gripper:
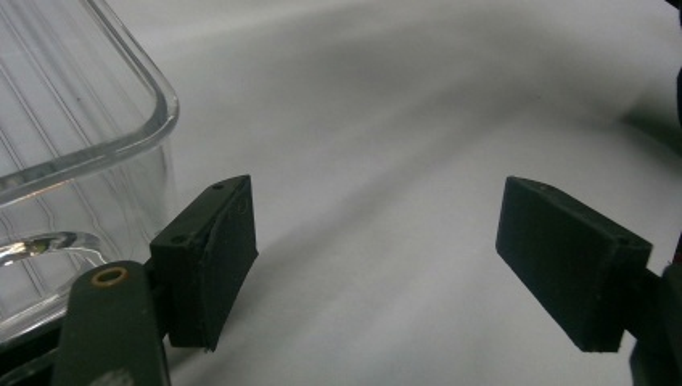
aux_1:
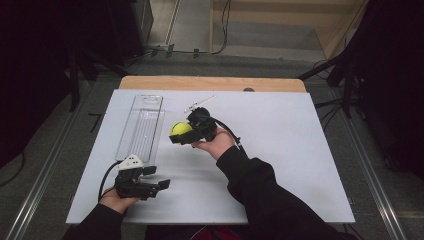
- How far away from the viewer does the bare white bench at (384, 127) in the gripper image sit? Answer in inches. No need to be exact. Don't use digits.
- seven inches
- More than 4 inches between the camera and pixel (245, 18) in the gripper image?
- yep
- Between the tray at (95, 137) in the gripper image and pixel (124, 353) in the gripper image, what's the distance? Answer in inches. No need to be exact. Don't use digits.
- four inches
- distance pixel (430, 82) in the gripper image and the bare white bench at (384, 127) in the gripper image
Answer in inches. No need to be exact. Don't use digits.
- two inches
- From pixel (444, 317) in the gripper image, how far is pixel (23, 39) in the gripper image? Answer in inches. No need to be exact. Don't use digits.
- eight inches
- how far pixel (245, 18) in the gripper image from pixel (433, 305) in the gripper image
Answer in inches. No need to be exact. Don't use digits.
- seven inches
